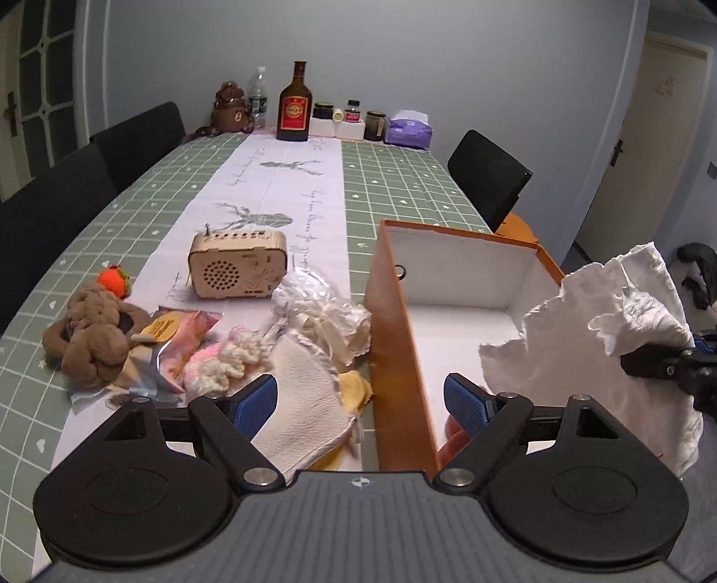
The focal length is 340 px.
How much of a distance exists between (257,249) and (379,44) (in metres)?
0.943

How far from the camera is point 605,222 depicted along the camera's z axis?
2.161 metres

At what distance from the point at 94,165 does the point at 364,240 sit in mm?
575

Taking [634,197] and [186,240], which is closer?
[186,240]

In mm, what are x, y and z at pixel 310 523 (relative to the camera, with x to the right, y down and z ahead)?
(-9, 38, 48)

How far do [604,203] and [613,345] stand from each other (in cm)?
289.0

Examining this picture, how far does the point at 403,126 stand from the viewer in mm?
989

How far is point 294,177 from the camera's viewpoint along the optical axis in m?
0.686

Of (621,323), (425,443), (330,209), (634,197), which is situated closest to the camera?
(621,323)

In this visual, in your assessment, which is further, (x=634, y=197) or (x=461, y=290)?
(x=634, y=197)

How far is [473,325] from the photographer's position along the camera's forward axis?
1.383 feet

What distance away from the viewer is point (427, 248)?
14.76 inches

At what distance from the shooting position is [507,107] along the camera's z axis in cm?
101.4

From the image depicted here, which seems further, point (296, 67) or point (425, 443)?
point (296, 67)

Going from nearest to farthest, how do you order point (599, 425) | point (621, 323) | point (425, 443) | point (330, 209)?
1. point (599, 425)
2. point (621, 323)
3. point (425, 443)
4. point (330, 209)

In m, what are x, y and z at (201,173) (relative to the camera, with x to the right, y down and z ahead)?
(-0.356, -0.285, 0.659)

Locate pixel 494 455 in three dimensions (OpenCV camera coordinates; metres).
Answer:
(0.031, 0.036, 0.067)

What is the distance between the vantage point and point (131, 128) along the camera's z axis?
610 mm

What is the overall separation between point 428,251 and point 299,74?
2.459 ft

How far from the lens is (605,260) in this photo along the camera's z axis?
7.100ft

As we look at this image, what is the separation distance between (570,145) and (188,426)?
5.090ft

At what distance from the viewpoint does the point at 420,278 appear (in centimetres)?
40.4

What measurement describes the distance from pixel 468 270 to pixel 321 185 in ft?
1.317
